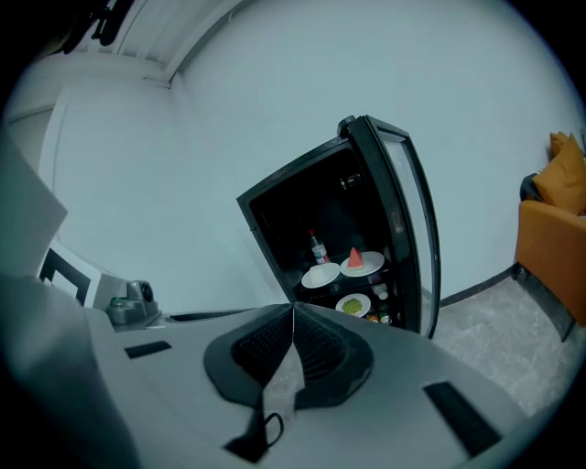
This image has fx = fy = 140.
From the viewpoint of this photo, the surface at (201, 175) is 807 millimetres away.
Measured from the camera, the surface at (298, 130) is 585 millimetres away.
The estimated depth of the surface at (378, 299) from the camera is 512 millimetres.
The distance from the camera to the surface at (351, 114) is 477 millimetres.
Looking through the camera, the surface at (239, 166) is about 746 millimetres away.
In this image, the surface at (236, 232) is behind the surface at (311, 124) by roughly 324 millimetres.
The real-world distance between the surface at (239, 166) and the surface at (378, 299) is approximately 999 millimetres.
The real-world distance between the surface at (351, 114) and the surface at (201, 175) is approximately 954 millimetres.
